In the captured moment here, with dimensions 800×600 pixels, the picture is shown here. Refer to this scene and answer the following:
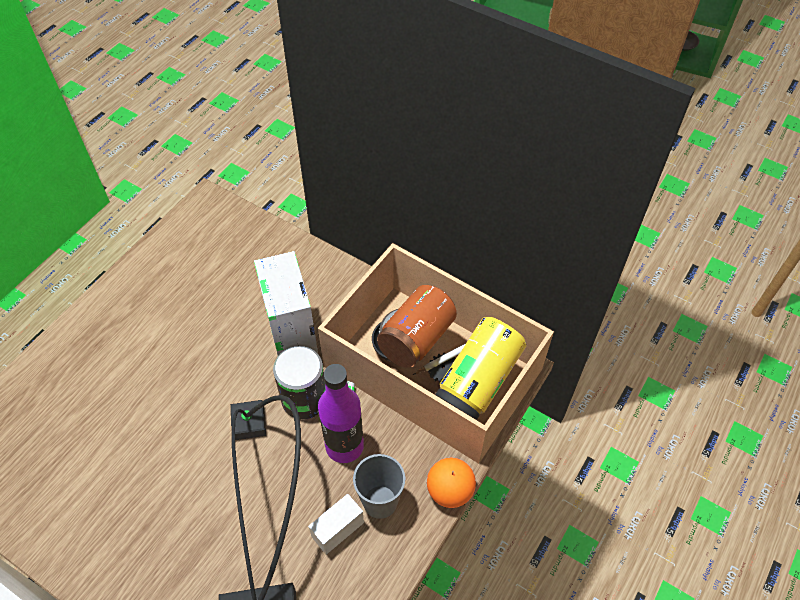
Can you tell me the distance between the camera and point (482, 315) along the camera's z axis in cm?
130.1

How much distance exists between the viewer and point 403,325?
118.7 centimetres

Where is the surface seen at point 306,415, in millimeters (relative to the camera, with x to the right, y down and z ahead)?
(-147, 181, 1258)

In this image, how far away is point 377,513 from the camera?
1.153 meters

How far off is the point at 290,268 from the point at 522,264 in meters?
0.626

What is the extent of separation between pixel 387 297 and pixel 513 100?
399mm

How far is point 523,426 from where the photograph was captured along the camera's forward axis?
6.821ft

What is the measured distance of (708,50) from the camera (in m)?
2.884

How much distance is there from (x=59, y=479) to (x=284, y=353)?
15.40 inches

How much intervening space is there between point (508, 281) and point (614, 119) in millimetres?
551

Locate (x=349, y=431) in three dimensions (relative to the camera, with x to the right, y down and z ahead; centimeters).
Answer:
(-7.2, 18.7, 114.3)

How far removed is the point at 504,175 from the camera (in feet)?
4.965

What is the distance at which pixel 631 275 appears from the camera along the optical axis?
234.9 centimetres

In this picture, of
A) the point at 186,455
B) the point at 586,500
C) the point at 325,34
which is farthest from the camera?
the point at 586,500

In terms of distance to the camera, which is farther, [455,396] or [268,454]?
[268,454]

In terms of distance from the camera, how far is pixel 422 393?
3.837 feet

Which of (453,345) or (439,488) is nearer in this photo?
(439,488)
